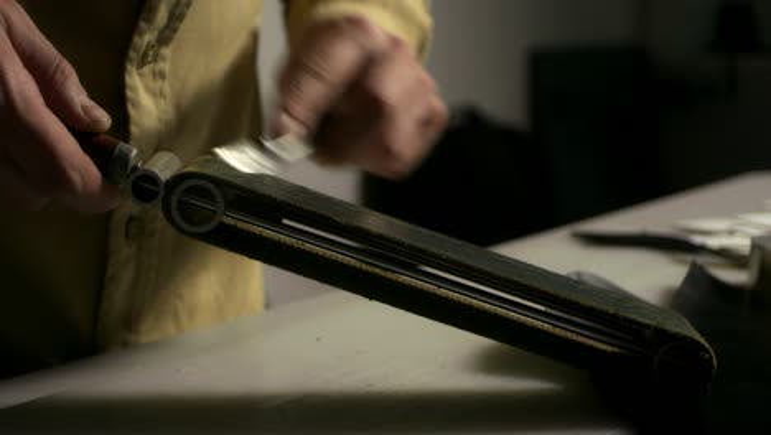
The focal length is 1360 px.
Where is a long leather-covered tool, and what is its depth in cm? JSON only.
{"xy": [430, 275], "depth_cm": 84.9}
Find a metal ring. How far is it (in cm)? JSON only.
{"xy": [213, 205], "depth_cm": 82.4}
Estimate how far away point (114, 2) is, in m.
1.10
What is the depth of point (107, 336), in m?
1.15
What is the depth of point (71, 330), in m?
1.13
